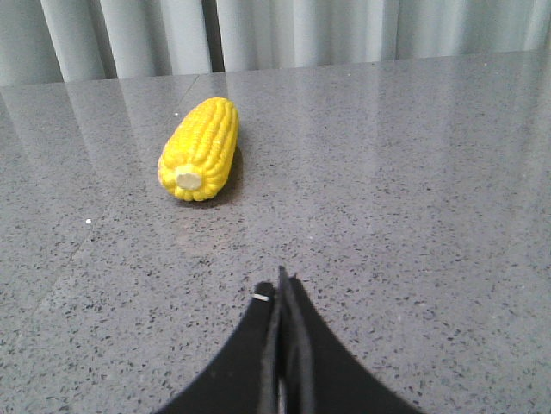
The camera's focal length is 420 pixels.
Input: Between the corn at (199, 147) and the spot at (456, 373), what's the distance? Answer in millimeters. Return JSON.
Output: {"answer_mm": 204}
Input: Need the closer of the spot at (456, 373) and the corn at (199, 147) to the camera. Return JSON.
Output: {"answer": "spot at (456, 373)"}
Input: From the camera, how far is the spot at (152, 227)? Answer in millimeters. Return JSON.
Output: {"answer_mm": 287}
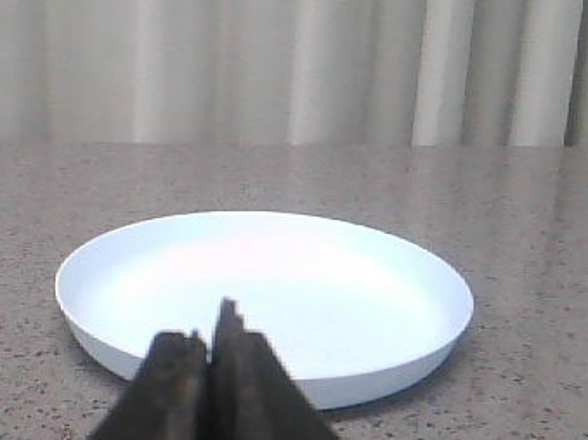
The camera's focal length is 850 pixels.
Input: Between the plate at (401, 340) and the spot at (346, 64), what's the distance? Answer in millimeters. Return JSON.
Output: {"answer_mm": 384}
Input: Need the closer of the spot at (221, 101) and the plate at (401, 340) to the camera. Return JSON.
Output: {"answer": "plate at (401, 340)"}
Input: From the camera, how far is the spot at (533, 373)? Answer in millimeters. Return JSON.
Output: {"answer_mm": 363}
